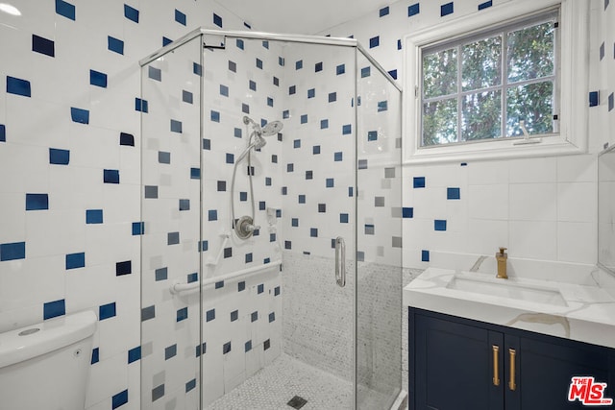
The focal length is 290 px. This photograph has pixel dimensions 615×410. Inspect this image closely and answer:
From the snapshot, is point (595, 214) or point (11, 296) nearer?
point (11, 296)

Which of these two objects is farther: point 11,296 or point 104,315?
point 104,315

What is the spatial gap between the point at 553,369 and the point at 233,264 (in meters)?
1.36

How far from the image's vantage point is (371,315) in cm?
150

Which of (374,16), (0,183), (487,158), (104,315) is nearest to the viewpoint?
(0,183)

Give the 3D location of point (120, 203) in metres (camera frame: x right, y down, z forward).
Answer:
(-0.90, -0.01, 1.38)

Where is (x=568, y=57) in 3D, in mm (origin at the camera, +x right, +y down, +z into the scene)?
(1281, -726, 1399)

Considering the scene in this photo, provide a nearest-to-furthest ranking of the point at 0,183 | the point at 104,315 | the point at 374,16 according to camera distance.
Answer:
the point at 0,183
the point at 104,315
the point at 374,16

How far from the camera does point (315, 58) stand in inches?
52.1

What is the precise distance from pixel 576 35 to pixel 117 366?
2.72 m

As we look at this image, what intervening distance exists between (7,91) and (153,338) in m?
1.18

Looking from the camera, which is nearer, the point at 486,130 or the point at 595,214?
the point at 595,214

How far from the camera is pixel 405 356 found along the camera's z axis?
1.83m

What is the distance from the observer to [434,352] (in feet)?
4.36

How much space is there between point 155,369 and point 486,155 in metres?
2.05

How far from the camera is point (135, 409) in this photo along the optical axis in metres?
1.42

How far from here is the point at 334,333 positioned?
141cm

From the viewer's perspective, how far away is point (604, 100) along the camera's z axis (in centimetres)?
130

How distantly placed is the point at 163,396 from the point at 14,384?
603mm

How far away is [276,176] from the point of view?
1368mm

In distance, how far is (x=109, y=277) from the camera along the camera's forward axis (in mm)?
1337

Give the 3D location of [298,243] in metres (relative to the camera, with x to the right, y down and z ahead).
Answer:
(-0.04, 0.19, 1.39)

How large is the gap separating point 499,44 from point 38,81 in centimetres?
225
